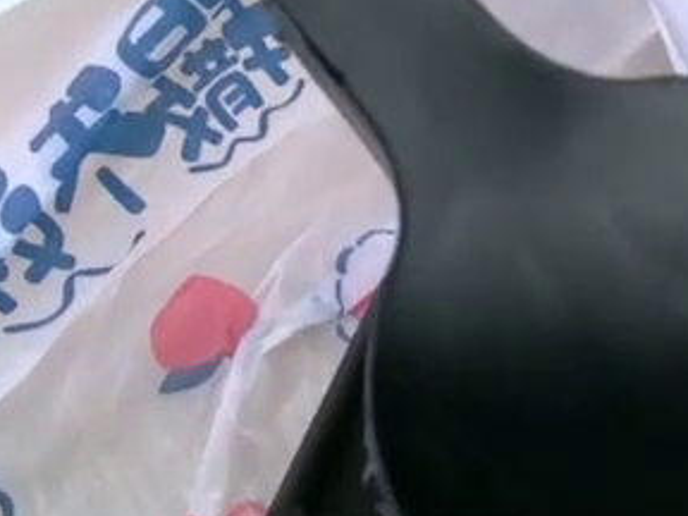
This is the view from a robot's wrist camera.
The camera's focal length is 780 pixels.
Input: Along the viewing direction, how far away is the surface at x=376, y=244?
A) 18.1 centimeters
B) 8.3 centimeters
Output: A
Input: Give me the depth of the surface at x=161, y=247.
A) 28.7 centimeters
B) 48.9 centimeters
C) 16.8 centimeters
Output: C
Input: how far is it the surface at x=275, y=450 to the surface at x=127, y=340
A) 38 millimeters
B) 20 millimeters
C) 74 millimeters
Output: A
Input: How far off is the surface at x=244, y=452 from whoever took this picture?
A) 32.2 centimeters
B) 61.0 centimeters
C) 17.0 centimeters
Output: C
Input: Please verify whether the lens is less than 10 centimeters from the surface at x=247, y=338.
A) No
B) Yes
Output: A
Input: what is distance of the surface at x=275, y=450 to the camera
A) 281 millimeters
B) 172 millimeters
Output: B
